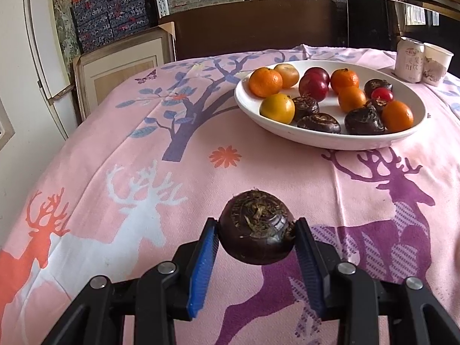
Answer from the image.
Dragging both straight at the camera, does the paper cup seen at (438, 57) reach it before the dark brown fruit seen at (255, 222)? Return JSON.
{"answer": "no"}
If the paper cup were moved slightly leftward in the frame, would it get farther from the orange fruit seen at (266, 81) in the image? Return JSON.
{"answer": "no"}
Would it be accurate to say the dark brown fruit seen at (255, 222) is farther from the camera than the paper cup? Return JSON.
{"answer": "no"}
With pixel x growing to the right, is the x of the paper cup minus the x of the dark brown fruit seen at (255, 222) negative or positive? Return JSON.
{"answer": "positive"}
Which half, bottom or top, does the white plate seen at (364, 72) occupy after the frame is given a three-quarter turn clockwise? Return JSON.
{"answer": "top"}
